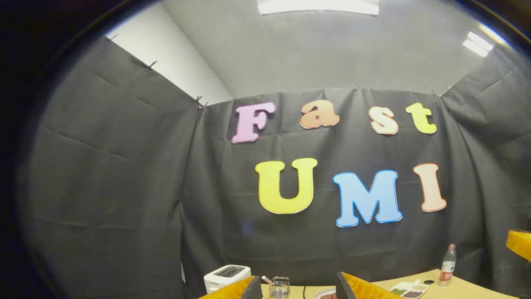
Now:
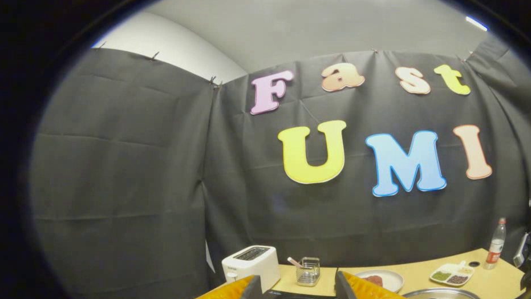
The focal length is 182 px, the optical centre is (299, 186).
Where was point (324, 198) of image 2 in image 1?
[293, 227]
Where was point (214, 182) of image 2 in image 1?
[191, 203]
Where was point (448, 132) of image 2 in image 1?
[409, 170]
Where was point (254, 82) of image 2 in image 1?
[238, 110]
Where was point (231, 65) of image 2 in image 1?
[219, 86]
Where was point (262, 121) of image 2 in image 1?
[241, 150]
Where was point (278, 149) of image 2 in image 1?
[254, 180]
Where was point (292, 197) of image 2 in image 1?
[264, 224]
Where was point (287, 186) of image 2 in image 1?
[260, 214]
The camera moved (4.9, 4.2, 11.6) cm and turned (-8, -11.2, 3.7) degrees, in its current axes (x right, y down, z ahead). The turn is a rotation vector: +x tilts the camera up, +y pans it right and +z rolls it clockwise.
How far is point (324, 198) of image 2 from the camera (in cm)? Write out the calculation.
Match in image 1: (293, 227)
Lens distortion: too large to triangulate
Depth ≈ 87.2 cm
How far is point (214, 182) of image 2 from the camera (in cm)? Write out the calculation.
Match in image 1: (191, 203)
Lens distortion: too large to triangulate
Depth ≈ 103.5 cm
